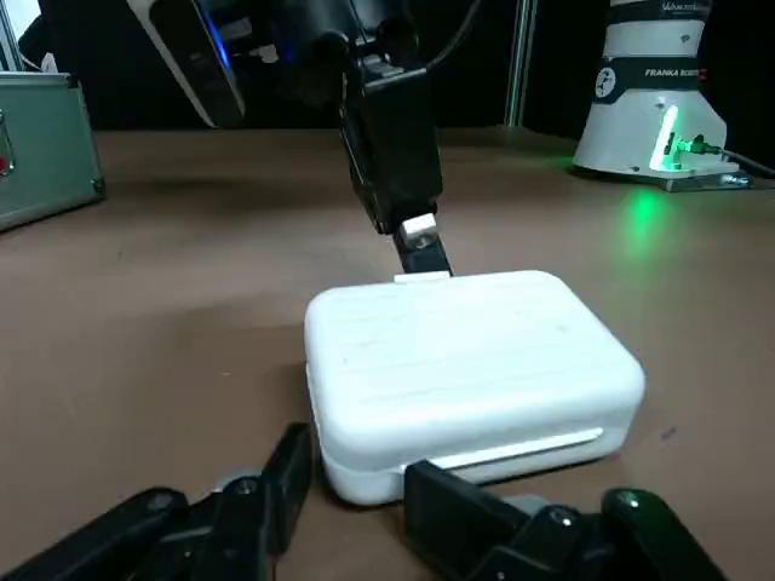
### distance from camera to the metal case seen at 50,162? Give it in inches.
around 16 in

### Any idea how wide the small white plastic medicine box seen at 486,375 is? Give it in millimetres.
around 104 mm

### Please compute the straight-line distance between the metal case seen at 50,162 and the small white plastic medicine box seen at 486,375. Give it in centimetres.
around 45 cm

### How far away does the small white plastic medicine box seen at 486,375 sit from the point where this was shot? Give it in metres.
around 0.14 m

